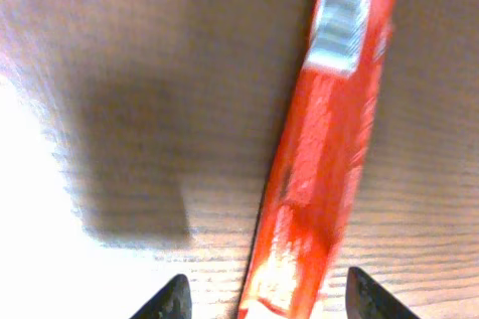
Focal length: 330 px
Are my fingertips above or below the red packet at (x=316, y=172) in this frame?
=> Below
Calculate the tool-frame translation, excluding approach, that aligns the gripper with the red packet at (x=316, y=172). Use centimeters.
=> Right by 1.8 cm; up by 3.0 cm
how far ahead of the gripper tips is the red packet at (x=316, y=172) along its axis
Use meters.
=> 0.024 m
